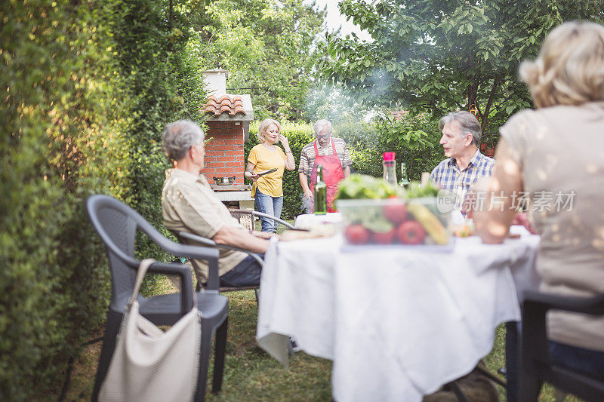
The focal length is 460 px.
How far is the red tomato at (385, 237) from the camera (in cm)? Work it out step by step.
Edge pixels: (372, 235), (395, 235)
True size: about 8.3 cm
Size in pixels = 395 - 372 = 23 px
Distance from the camera = focal length * true size / size in pixels = 460 * 8.3 / 23 = 166.0 cm
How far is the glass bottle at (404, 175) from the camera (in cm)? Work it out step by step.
Edge pixels: (405, 163), (404, 188)
True size: about 16.5 cm
Size in pixels = sqrt((405 - 404)^2 + (188 - 163)^2) = 25 px
Distance from the camera = focal length * true size / size in pixels = 460 * 16.5 / 25 = 303.6 cm
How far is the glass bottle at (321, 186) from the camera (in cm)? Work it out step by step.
Edge pixels: (319, 164), (320, 214)
True size: about 35.2 cm
Size in pixels = sqrt((320 - 319)^2 + (214 - 164)^2) = 50 px
Distance from the camera = focal length * true size / size in pixels = 460 * 35.2 / 50 = 323.8 cm
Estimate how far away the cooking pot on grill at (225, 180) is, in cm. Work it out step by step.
Edge pixels: (213, 179), (234, 179)
True size: about 37.7 cm
Size in pixels = 234 - 213 = 21 px
Distance from the camera = focal length * true size / size in pixels = 460 * 37.7 / 21 = 825.8 cm
